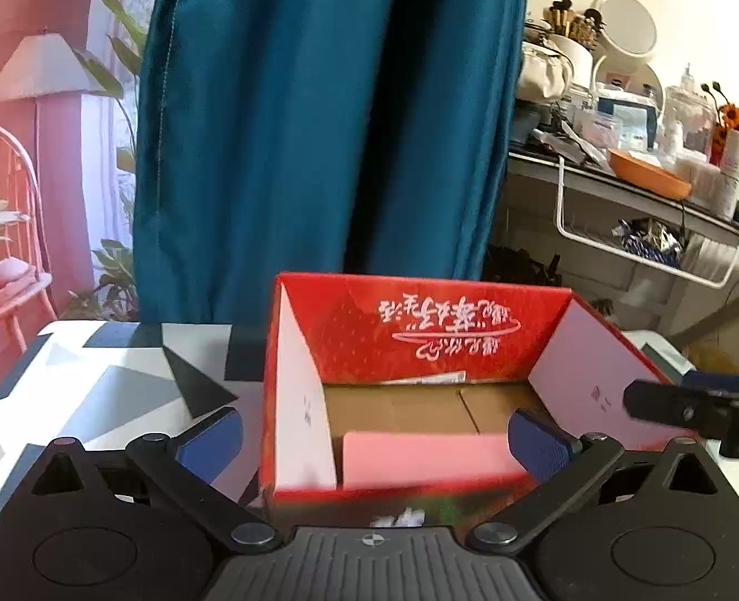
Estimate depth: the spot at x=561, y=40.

around 72.1 cm

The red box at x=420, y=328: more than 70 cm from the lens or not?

nope

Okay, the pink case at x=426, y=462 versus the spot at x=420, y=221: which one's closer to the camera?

the pink case at x=426, y=462

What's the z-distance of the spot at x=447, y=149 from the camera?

around 44.5 cm

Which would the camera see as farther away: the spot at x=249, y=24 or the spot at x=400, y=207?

the spot at x=400, y=207

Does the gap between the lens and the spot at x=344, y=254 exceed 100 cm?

nope

